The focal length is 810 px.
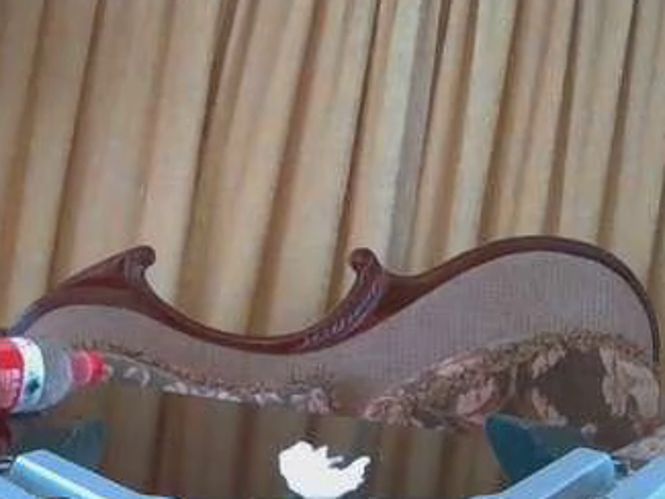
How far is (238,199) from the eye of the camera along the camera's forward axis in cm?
254.3

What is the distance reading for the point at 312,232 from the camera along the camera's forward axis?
2565 mm

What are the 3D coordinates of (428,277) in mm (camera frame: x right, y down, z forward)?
(243, 70, 2103)

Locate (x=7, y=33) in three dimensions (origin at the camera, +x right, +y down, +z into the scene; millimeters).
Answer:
(-1006, -670, 2410)

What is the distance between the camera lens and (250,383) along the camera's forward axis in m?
1.88

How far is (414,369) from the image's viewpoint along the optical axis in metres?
2.00

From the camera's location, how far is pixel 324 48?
2576 mm

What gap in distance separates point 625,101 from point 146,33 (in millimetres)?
1577

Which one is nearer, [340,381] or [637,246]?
[340,381]

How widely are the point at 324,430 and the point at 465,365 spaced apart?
114.6cm

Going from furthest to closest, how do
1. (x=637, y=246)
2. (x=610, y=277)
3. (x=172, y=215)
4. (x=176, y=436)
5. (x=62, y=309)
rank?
1. (x=637, y=246)
2. (x=172, y=215)
3. (x=610, y=277)
4. (x=62, y=309)
5. (x=176, y=436)

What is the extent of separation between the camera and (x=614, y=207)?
2758 millimetres

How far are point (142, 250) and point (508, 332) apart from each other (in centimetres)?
92.9

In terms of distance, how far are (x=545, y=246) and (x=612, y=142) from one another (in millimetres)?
789

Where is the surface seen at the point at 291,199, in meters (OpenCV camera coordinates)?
(-0.133, -0.161, 2.585)

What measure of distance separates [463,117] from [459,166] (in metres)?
0.16

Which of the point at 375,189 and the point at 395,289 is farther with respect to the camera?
the point at 375,189

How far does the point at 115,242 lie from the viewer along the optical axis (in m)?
2.47

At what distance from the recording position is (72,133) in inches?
96.71

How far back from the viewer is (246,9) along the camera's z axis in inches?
99.37

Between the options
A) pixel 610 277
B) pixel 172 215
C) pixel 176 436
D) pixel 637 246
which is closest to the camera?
pixel 176 436

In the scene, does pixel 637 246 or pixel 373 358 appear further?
pixel 637 246

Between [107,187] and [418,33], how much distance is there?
1094 millimetres
